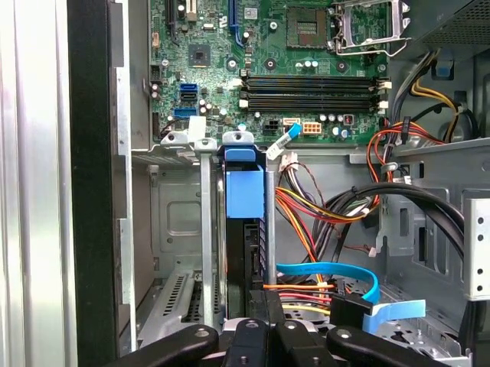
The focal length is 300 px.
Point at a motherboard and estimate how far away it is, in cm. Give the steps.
Location: (250, 65)
Edge pixels: (150, 72), (386, 72)
Apparent span = 386 - 150 = 236 px
Actual span ≈ 24.3 cm
Depth = focal length * actual span / apparent span = 300 * 24.3 / 236 = 30.9 cm
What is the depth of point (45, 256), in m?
0.311
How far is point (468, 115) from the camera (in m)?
0.334
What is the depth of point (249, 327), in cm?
11.0
